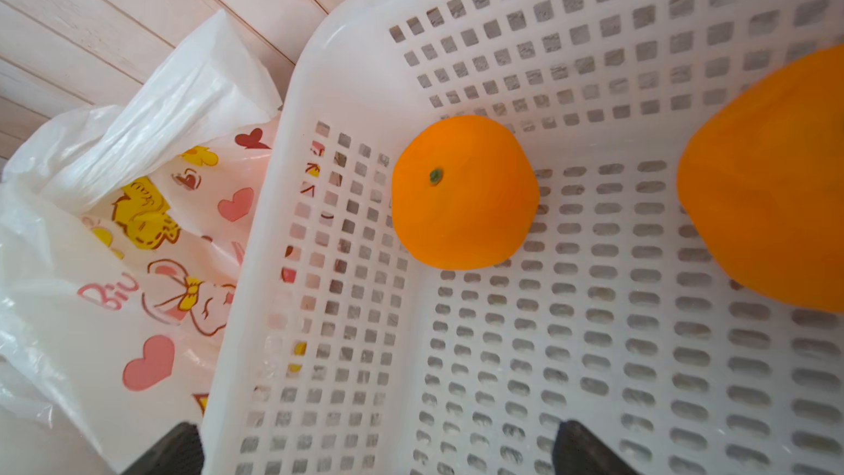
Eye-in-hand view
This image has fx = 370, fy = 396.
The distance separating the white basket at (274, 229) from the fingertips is 11.2 cm.
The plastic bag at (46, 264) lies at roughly 18.1 cm from the camera.
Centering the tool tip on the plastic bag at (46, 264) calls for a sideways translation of 16.6 cm to the left.
